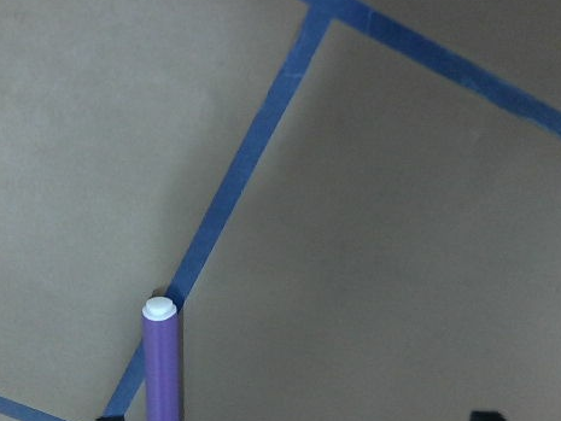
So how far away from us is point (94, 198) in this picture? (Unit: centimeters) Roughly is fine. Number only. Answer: 24
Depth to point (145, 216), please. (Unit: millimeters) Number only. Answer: 246
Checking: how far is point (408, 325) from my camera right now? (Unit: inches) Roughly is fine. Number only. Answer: 11
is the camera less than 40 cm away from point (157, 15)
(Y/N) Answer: Y.
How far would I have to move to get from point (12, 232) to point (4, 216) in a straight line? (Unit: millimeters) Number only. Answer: 8
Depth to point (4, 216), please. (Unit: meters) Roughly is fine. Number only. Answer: 0.24
